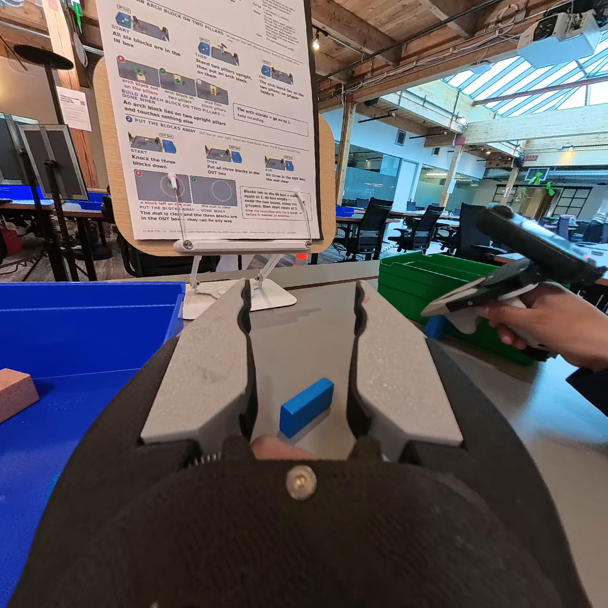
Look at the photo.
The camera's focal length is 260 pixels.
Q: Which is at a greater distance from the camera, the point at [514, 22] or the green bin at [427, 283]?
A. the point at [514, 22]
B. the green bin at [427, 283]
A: A
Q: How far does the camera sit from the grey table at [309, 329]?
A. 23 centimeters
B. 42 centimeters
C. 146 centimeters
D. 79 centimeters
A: B
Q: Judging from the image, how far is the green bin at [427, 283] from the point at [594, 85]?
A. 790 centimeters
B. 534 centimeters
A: A
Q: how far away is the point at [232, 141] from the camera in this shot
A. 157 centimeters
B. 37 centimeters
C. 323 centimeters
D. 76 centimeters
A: B
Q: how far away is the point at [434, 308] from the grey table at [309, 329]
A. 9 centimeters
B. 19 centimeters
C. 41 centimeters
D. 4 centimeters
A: B
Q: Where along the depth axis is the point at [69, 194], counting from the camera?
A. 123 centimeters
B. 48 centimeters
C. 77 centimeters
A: A
